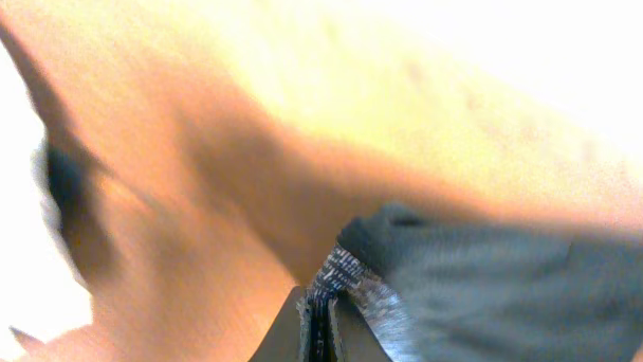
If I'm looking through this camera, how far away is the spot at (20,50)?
Approximately 23.9 cm.
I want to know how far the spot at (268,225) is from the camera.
Approximately 26.8 cm.
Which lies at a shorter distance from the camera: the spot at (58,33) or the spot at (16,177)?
The spot at (16,177).
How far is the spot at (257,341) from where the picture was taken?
Approximately 23.1 cm.
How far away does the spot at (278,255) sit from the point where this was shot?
Approximately 26.2 cm.
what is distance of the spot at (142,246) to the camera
Approximately 22.3 cm.
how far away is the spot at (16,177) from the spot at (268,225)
Approximately 16.2 cm.
